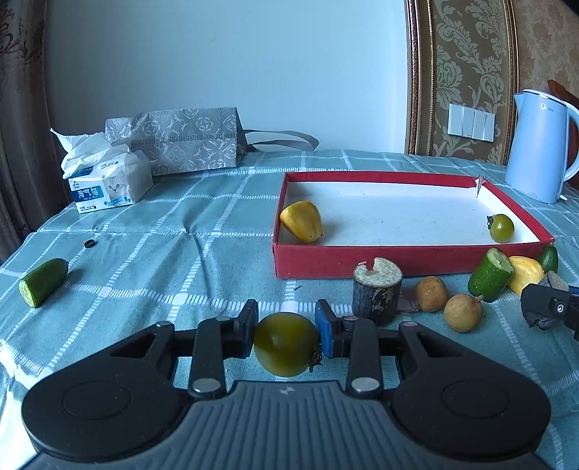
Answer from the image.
Give an estimate of the distance between point <408, 174> and point <254, 250>. In centimetres, please. Answer in JSON.
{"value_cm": 25.2}
I'm checking: point <254, 250> further than 40 cm from the camera? Answer in JSON.
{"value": false}
How far off is point <193, 180> from point <132, 100>? In centimetres, please. Answer in JSON.
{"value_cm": 53.0}
Straight-line distance, point <363, 15> to point <311, 315>? In centimetres, please. Answer in JSON.
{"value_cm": 78.4}
For this image, determine the depth of point <408, 174>. In centimetres, please. Answer in JSON.
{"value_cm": 35.8}
i need the depth for point <132, 100>
In centimetres, please. Answer in JSON.
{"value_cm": 68.8}
Compare the depth of point <392, 60> and point <193, 180>. Which is farther? Answer in JSON.
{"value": "point <392, 60>"}
